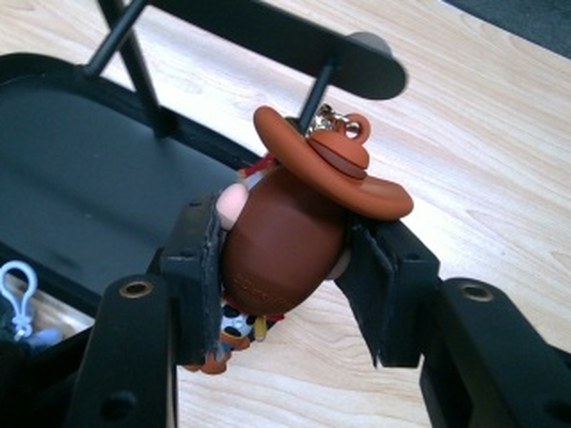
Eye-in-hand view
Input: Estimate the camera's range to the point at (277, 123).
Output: 8cm.
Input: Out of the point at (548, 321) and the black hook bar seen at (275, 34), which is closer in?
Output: The black hook bar seen at (275, 34).
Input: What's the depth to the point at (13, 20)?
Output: 31cm.
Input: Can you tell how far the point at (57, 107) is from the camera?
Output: 29cm.
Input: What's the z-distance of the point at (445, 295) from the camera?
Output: 7cm.
